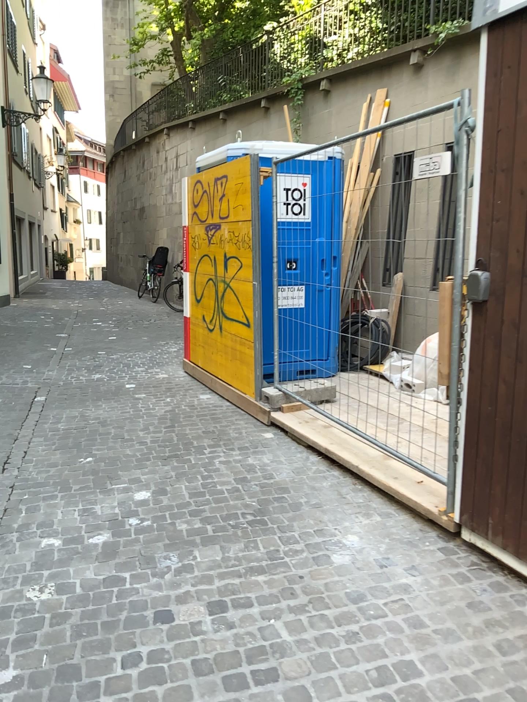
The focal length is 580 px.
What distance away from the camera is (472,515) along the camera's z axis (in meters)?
2.71

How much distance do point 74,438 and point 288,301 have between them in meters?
1.98

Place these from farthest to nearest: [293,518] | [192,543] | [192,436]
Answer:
[192,436] → [293,518] → [192,543]

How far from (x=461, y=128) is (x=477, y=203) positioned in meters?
0.35

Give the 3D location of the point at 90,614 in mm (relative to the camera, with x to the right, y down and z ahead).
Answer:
(-695, 1060, 2334)

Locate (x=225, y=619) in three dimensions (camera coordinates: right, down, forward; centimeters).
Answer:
(-15, 106, 229)

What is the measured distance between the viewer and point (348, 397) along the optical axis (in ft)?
16.1

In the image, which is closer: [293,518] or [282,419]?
[293,518]

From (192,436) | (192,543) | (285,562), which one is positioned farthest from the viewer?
(192,436)

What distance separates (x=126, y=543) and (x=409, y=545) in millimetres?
1380

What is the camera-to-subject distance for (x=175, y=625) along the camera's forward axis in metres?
2.26

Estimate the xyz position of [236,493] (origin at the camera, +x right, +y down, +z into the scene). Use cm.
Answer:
(-17, 85, 344)

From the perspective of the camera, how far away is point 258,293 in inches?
186

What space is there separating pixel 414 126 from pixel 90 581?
262cm

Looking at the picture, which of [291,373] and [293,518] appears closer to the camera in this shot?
[293,518]

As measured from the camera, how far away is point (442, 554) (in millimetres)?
2746

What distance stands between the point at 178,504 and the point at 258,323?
6.18 feet

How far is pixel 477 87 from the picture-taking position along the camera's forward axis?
8.06 feet

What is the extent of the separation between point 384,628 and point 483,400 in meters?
1.04

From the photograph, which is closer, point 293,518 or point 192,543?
point 192,543

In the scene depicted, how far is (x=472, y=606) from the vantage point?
236 centimetres

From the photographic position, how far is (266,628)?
2238 mm

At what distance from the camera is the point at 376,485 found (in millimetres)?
3396
